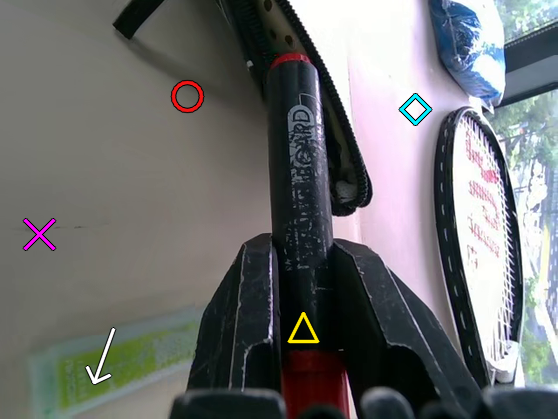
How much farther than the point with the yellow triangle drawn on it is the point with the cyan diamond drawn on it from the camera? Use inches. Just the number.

12

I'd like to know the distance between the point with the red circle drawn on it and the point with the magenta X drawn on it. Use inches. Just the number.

4

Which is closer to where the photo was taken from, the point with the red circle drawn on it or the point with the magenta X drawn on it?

point with the magenta X drawn on it

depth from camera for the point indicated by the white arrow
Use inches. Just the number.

5

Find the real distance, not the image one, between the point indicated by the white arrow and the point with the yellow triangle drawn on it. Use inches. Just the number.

4

